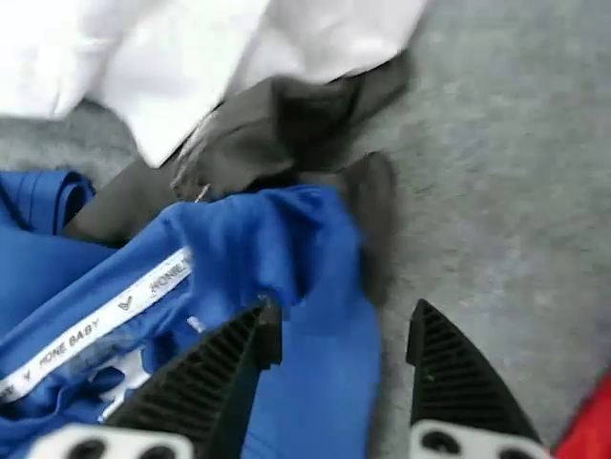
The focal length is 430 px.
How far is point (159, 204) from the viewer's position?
0.20m

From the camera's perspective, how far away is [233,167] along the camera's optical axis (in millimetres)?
184

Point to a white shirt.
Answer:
(191, 48)

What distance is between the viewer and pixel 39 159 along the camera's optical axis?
8.23 inches

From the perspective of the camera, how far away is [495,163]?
0.20 metres

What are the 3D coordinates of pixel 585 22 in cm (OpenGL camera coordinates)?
(12.2, 8.5, -18.2)

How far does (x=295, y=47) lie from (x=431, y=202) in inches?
3.57

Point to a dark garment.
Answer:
(277, 134)

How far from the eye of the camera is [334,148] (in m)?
0.20

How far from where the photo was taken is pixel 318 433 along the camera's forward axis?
7.09 inches

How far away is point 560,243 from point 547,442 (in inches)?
4.00

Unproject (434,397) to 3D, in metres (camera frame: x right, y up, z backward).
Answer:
(0.027, -0.034, -0.086)

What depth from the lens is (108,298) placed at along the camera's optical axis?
0.17m

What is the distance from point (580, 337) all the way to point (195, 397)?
19.6 centimetres

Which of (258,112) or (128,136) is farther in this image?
(128,136)

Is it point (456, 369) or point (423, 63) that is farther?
point (423, 63)

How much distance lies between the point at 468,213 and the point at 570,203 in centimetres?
4.5

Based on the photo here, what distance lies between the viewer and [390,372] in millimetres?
215

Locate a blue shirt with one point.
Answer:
(296, 276)

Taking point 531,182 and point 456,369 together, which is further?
point 531,182
